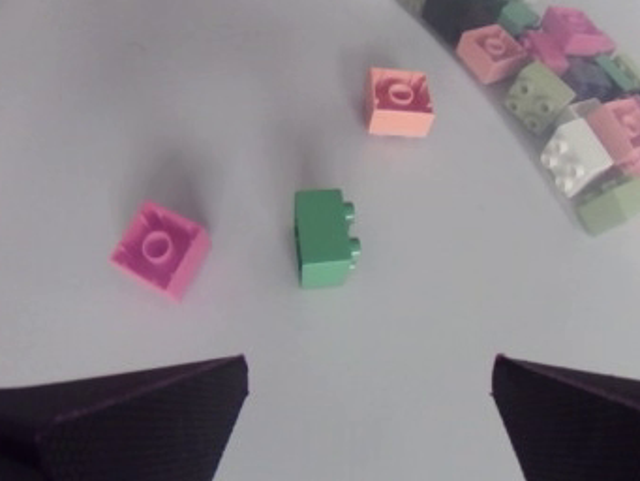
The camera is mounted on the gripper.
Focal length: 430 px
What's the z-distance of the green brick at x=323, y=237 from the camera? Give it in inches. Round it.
~6 inches.
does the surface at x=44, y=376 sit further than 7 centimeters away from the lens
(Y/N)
Y.
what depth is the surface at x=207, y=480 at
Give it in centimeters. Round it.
~8 centimeters.
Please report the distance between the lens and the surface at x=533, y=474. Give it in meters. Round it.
~0.07 meters.
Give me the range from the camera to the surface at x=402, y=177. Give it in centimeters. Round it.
~21 centimeters.
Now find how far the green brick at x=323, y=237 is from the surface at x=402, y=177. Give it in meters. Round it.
~0.07 meters.
